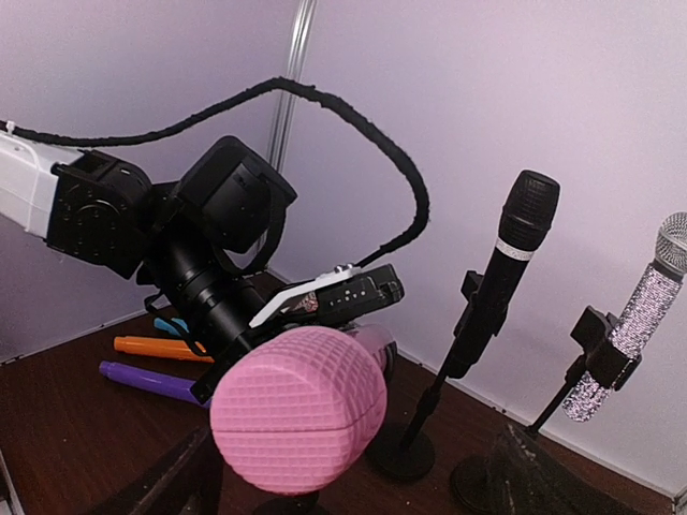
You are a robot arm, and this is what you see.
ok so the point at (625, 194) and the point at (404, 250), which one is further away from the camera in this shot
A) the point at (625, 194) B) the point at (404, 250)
B) the point at (404, 250)
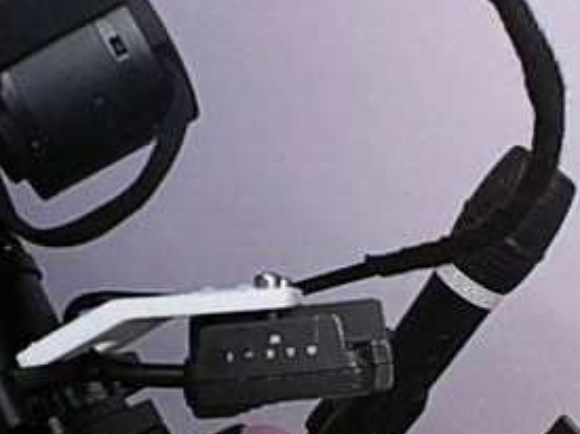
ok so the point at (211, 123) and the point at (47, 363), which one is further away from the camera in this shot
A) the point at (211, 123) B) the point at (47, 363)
A) the point at (211, 123)
